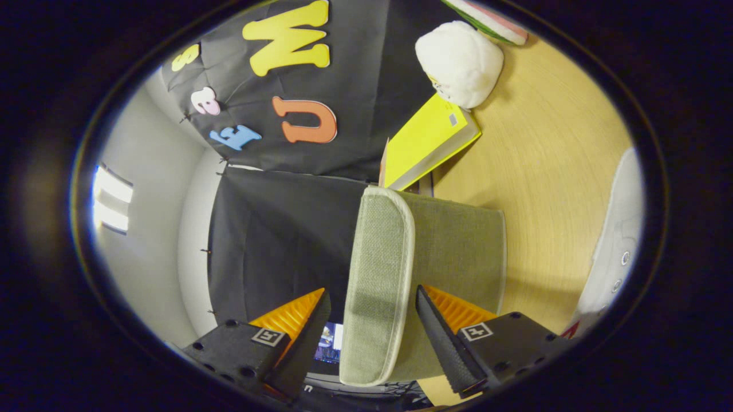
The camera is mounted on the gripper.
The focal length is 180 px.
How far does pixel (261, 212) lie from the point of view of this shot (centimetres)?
Around 95.5 centimetres.

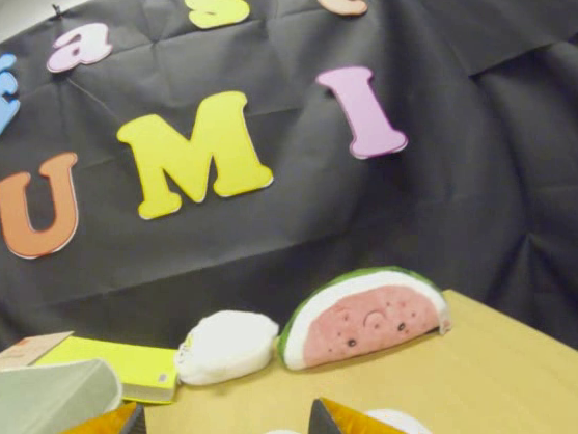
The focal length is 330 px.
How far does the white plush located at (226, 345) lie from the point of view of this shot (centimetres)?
Around 47.7 centimetres.

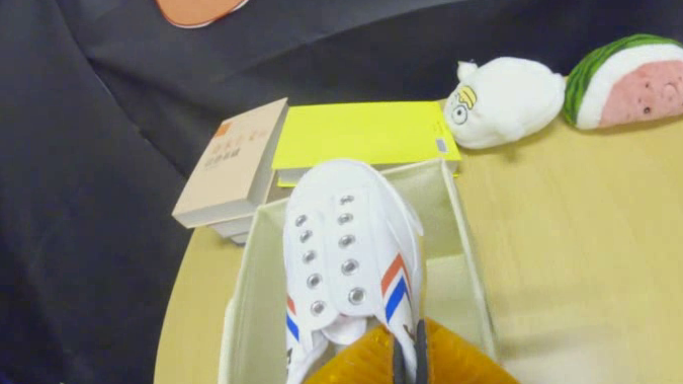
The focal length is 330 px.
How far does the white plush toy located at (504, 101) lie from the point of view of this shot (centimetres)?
Around 38.7 centimetres.

